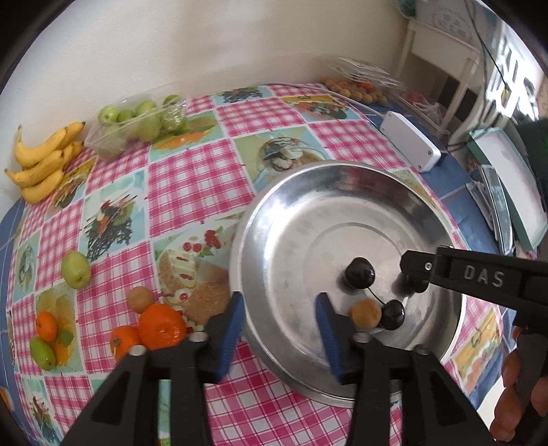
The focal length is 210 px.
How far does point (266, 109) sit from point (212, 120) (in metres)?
0.095

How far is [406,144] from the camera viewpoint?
27.2 cm

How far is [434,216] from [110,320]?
1.193ft

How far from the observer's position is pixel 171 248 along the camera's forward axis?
0.190 metres

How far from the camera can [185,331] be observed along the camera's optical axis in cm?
14.1

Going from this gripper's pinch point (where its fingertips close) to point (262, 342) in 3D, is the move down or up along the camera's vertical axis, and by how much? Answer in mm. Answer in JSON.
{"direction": "down", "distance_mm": 33}

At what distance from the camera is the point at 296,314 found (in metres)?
0.169

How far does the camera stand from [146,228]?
199 millimetres

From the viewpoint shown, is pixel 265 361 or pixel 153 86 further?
pixel 153 86

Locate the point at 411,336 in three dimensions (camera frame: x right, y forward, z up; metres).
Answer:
(0.130, 0.158, -0.092)

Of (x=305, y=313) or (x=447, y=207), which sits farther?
(x=447, y=207)

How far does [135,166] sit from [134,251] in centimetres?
14.1

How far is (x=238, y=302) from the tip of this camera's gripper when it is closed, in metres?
0.031

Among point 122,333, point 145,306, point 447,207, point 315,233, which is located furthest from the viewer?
point 447,207

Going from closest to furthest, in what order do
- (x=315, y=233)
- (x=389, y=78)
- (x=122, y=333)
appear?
1. (x=122, y=333)
2. (x=315, y=233)
3. (x=389, y=78)

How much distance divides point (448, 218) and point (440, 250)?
0.614 ft

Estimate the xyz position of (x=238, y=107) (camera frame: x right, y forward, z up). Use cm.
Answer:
(-7.2, 32.1, 24.4)

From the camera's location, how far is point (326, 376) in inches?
5.37

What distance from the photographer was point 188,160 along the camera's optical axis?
0.246 metres

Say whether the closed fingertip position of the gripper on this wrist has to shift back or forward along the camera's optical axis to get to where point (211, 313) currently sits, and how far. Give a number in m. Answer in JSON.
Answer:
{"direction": "forward", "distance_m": 0.035}

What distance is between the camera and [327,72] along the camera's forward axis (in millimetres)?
379

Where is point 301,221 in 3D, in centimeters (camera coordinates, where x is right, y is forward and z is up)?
(2.3, 20.8, 2.0)

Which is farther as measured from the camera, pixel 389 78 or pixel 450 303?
pixel 389 78

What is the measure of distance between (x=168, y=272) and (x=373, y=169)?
0.786ft

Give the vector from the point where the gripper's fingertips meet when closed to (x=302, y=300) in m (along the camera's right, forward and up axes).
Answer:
(0.022, 0.045, -0.015)

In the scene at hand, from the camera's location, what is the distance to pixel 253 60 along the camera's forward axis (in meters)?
0.322
